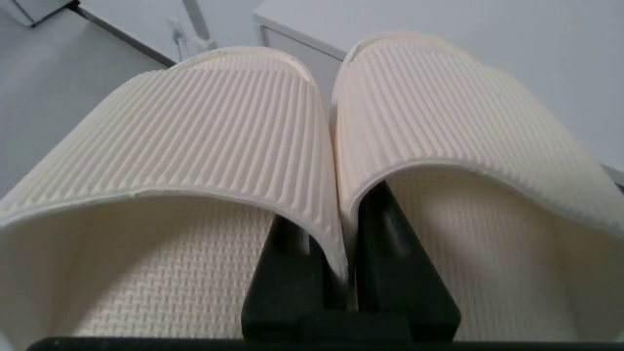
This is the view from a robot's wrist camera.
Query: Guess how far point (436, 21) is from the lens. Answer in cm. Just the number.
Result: 32.6
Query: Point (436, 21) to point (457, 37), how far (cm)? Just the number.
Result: 3.2
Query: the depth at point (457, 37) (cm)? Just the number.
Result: 30.9
